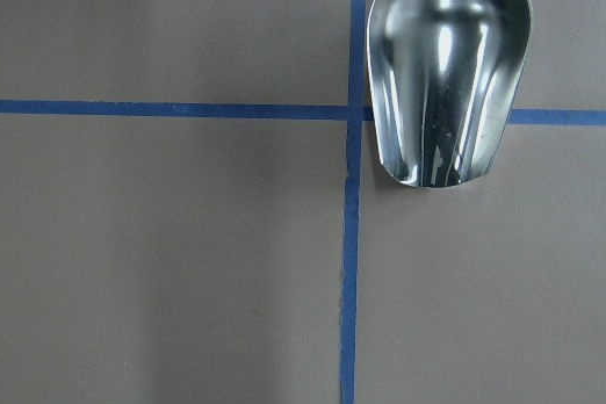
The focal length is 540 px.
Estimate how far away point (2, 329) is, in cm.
38.5
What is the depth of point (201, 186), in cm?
37.8
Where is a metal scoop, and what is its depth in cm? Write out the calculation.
Pixel: (448, 63)
Edge pixels: (366, 38), (528, 38)
Span in pixels = 528 - 366 = 162 px
Physical span ~ 9.7 cm
Depth = focal length * physical span / span in pixels = 540 * 9.7 / 162 = 32.3 cm
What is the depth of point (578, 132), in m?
0.35
